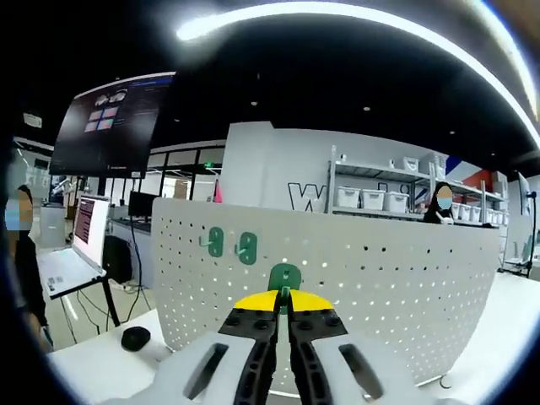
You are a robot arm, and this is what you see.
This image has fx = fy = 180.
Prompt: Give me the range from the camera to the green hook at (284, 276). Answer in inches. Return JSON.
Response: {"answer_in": 5.1}

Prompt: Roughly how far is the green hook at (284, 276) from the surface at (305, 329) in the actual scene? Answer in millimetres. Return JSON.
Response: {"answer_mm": 65}

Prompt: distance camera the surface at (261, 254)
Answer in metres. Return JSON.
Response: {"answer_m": 0.231}

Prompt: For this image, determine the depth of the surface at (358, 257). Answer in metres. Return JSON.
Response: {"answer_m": 0.204}

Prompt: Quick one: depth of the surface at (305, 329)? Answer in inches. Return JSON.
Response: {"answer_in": 2.5}

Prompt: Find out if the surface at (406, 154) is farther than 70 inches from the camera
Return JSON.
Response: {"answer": true}

